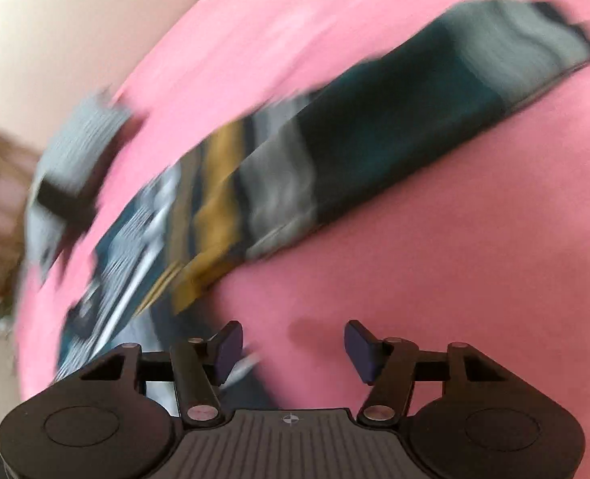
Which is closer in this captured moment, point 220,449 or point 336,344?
point 220,449

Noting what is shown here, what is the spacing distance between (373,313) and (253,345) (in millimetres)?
81

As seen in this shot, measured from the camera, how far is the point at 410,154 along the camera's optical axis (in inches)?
6.21

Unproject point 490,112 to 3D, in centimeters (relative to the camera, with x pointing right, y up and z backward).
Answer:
(11.5, 7.7, -13.8)

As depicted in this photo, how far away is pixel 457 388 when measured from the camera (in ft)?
0.20

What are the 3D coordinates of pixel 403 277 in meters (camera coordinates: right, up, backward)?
(0.057, -0.019, -0.149)

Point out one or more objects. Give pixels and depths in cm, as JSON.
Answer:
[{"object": "pink bed", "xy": [432, 257], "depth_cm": 14.4}]

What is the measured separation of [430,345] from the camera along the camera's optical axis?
130mm

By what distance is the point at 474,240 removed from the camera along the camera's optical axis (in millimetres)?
134

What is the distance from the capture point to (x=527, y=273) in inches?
4.45

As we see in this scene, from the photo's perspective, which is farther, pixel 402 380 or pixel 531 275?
pixel 531 275

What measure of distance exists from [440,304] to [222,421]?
119mm

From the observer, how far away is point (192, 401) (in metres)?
0.06

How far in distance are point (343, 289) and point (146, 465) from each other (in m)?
0.14

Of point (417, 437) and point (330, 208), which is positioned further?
point (330, 208)

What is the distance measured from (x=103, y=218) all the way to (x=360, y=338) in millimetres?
459

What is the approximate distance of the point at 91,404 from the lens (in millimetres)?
49

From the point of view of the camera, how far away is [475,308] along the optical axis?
4.87 inches
